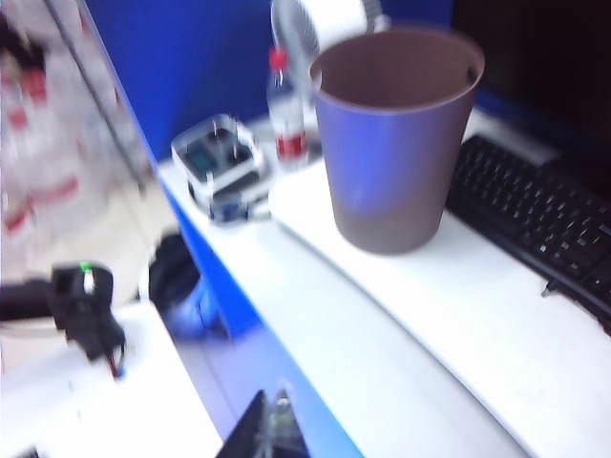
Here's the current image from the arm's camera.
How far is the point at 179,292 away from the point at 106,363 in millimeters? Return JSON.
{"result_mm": 974}
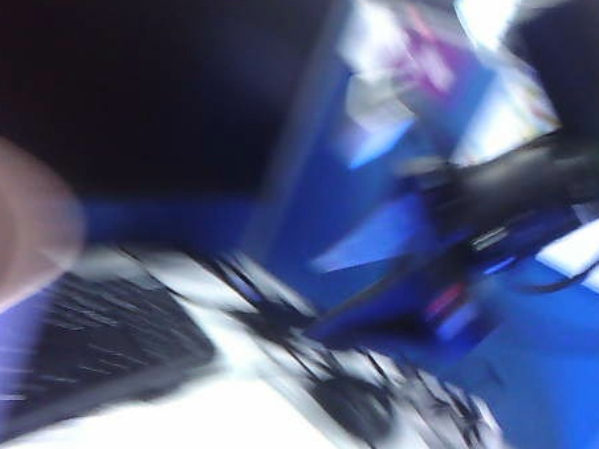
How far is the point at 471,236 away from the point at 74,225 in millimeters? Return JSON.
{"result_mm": 536}
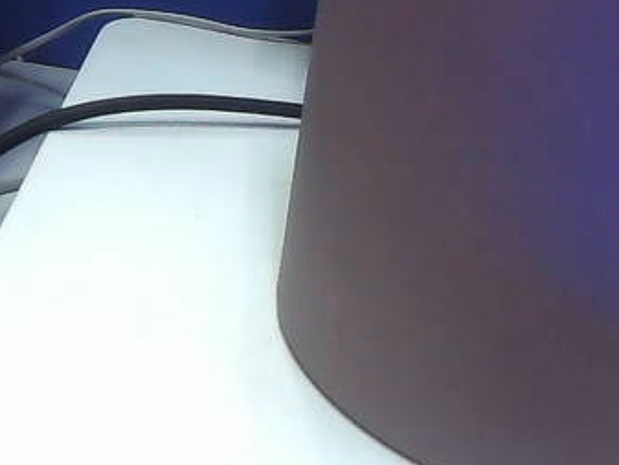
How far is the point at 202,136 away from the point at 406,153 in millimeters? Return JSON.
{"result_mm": 221}
